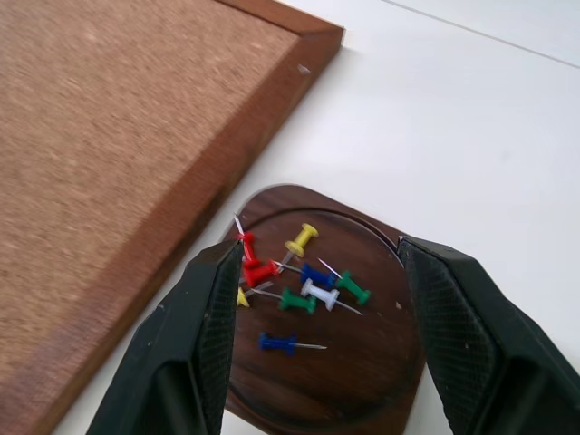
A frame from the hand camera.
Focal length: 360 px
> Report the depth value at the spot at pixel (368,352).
5 in
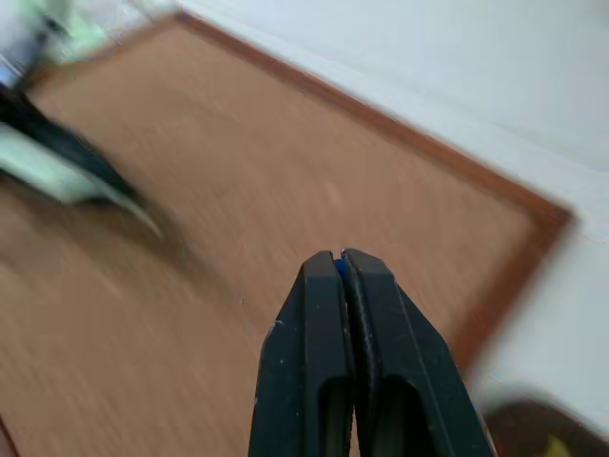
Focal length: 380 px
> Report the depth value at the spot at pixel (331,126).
11 in
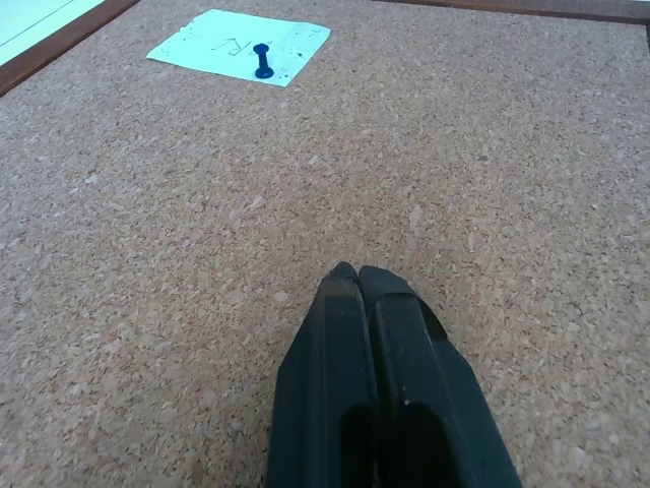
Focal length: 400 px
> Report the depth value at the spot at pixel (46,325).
4 in
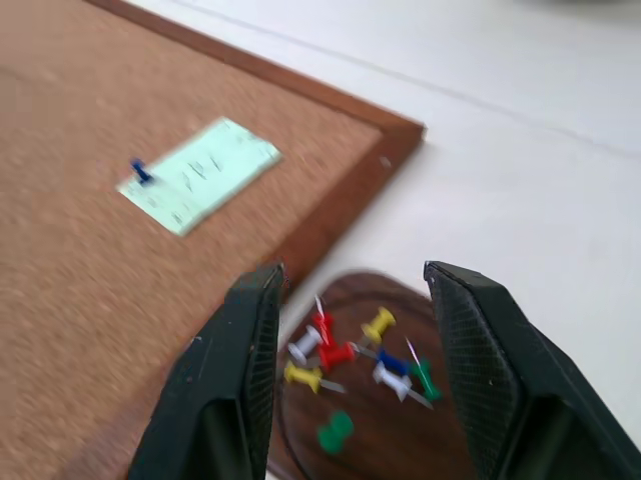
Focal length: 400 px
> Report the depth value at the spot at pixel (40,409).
5 in
